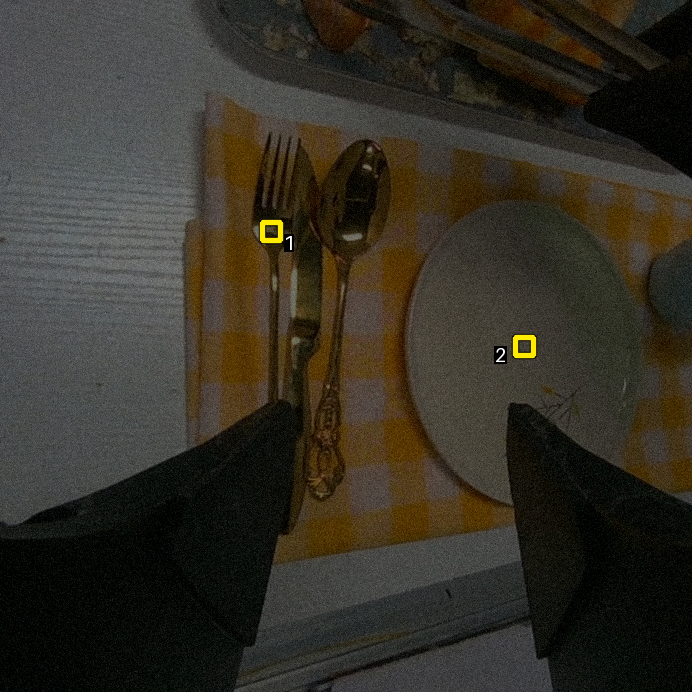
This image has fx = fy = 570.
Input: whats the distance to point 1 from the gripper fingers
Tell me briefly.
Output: 0.200 m away.
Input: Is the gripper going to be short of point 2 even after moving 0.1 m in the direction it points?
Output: yes
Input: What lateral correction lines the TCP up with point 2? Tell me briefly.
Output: Probably 0.078 m to the right.
